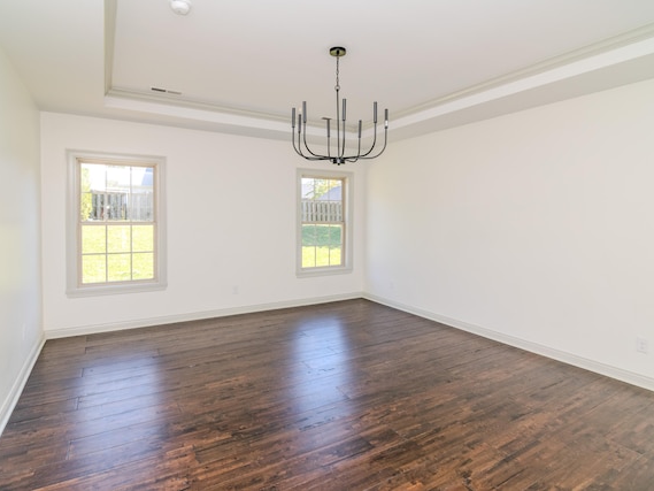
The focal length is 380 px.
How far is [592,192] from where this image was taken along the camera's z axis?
3480 mm

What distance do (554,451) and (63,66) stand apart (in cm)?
431

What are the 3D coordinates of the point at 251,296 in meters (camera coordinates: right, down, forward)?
(-1.10, 0.73, 5.51)

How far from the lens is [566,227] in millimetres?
3698

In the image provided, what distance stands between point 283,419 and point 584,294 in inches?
117

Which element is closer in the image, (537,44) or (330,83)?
(537,44)

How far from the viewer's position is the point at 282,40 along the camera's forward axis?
9.36ft

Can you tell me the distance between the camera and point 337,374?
3.38 metres

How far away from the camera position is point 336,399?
2909mm

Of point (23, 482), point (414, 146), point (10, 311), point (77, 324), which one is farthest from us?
point (414, 146)

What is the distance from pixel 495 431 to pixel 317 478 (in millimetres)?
1239

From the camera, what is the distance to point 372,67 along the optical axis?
3.35 m

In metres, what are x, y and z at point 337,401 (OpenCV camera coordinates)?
(0.08, 1.17, 2.87)

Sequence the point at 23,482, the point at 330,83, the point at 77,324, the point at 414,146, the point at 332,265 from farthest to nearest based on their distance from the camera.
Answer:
1. the point at 332,265
2. the point at 414,146
3. the point at 77,324
4. the point at 330,83
5. the point at 23,482

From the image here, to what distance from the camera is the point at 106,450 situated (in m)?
2.25

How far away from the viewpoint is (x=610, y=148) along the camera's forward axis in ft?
10.9

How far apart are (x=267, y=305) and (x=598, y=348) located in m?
3.99

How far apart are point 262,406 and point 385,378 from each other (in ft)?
3.59

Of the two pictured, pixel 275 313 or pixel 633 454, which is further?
pixel 275 313

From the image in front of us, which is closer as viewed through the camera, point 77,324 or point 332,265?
point 77,324

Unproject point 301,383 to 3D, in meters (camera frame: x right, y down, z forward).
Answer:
(-0.21, 1.15, 3.19)

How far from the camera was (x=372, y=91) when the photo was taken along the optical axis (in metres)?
3.95

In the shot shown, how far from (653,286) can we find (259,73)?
12.5 feet
